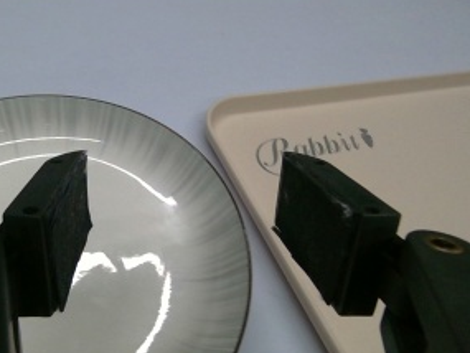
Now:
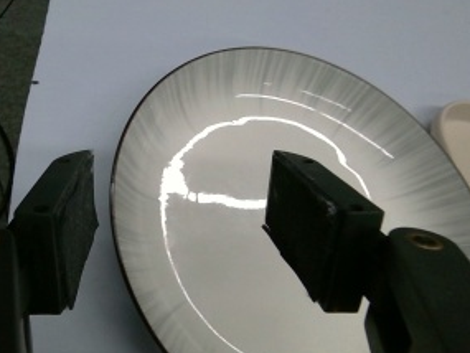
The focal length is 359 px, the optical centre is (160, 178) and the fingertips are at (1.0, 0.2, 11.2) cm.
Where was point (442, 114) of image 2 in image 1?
[208, 116]
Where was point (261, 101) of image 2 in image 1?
[16, 146]
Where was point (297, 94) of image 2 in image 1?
[55, 130]
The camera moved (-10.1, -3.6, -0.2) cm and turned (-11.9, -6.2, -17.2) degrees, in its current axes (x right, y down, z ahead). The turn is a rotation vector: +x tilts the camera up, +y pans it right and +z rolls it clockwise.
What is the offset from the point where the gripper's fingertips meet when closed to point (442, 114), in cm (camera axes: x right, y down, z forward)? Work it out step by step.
Same point in image 1: (208, 116)
Lens distortion: small
With the camera's turn undone = (208, 116) rotated by (11.9, 6.2, 17.2) degrees = (281, 59)
Parallax in x = 281 - 442 = -161 px
Pixels from centre = 281 - 160 = 121 px
Depth = (focal length × move right - pixels from centre × move ahead) / parallax = (359 × (-10.1) - 121 × (-0.2)) / (-161) = (-3625.9 - (-24.2)) / (-161) = -3601.7 / (-161) = 22.4 cm
Right of the camera ≈ 17.8 cm
Down from the camera ≈ -4.0 cm
Offset = (right, down, depth) - fingertips = (17.8, -4.0, 22.4) - (1.0, 0.2, 11.2) = (16.8, -4.2, 11.2) cm
Between the fingers? no
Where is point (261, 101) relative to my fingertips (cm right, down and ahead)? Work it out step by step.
Same point in image 1: (16, 146)
Lens distortion: small
With the camera's turn undone = (16, 146) rotated by (11.9, 6.2, 17.2) degrees = (80, 35)
Parallax in x = 80 - 261 = -181 px
Pixels from centre = 80 - 160 = -80 px
Depth = (focal length × move right - pixels from centre × move ahead) / parallax = (359 × (-10.1) - (-80) × (-0.2)) / (-181) = (-3625.9 - 16) / (-181) = -3641.9 / (-181) = 20.1 cm
Right of the camera = (x - centre x) × depth / focal length = (261 - 160) × 20.1 / 359 = 5.7 cm
Down from the camera = (y - centre y) × depth / focal length = (101 - 178) × 20.1 / 359 = -4.3 cm
Offset = (right, down, depth) - fingertips = (5.7, -4.3, 20.1) - (1.0, 0.2, 11.2) = (4.7, -4.5, 8.9) cm
Between the fingers? no
